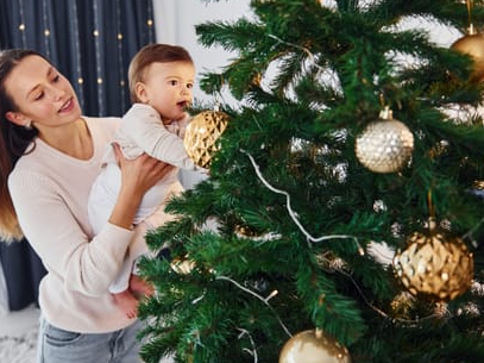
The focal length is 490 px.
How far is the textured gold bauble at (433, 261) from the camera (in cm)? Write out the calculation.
Endpoints: (394, 265), (473, 265)
Actual size ≈ 8.7 cm
Apparent size = 473 - 394 = 79 px
Depth = focal length * actual size / apparent size = 490 * 8.7 / 79 = 54.0 cm
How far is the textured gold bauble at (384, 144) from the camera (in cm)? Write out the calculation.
Endpoints: (364, 167), (406, 125)
Actual size ≈ 6.2 cm
Apparent size = sqrt((406 - 364)^2 + (167 - 125)^2) = 59 px
Depth = focal length * actual size / apparent size = 490 * 6.2 / 59 = 51.5 cm
